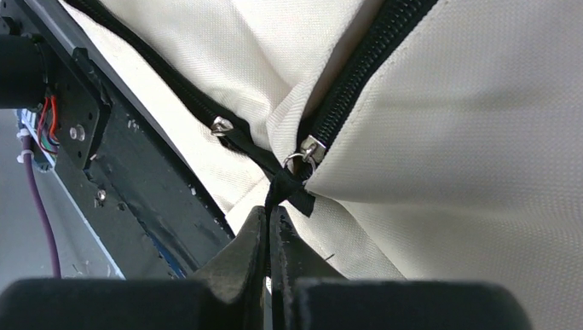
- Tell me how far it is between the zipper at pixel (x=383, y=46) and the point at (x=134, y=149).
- 201 mm
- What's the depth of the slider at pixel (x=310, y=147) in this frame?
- 168 mm
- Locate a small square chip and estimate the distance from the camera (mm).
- not found
